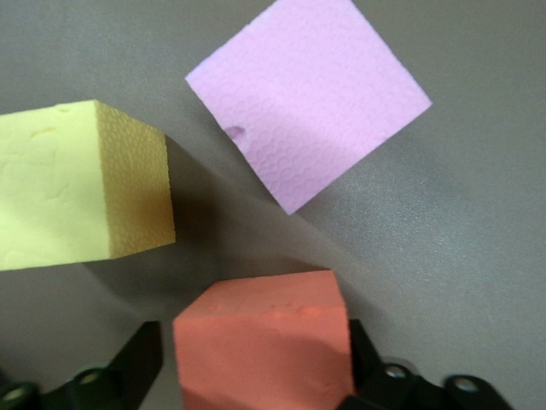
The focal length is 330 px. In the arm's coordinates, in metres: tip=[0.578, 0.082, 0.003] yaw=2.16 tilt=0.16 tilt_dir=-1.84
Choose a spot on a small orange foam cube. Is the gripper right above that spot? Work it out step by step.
Small orange foam cube: at (262, 341)
Going straight down, the gripper lands at: (253, 326)
Error right in the image: about 0.011 m
Error up in the image: about 0.013 m, ignoring height (the point only appears below the landing spot because of the viewpoint)
Image right, in the arm's axes = (cos(yaw), sin(yaw)) = (cos(2.16), sin(2.16)) = (-0.556, 0.831)
Image up, in the arm's axes = (-sin(yaw), cos(yaw)) = (-0.831, -0.556)
Move = error right * image right + error up * image up = 0.011 * (-0.556, 0.831) + 0.013 * (-0.831, -0.556) = (-0.017, 0.002) m
Goal = tip + move = (0.578, 0.082) + (-0.017, 0.002) = (0.561, 0.084) m
Distance to move = sqrt((-0.017)^2 + 0.002^2) = 0.017 m
Lined up (within 0.02 m)? 0.017 < 0.02, so yes
